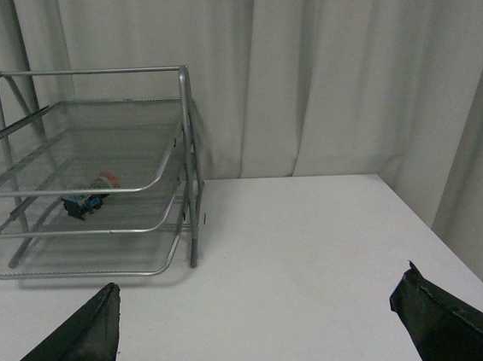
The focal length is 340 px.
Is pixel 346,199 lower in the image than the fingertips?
No
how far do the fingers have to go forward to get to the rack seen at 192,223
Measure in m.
0.364 m
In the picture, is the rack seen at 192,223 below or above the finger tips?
Above
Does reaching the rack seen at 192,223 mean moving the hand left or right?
Left
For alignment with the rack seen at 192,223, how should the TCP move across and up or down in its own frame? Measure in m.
0.047 m to the left and 0.212 m down
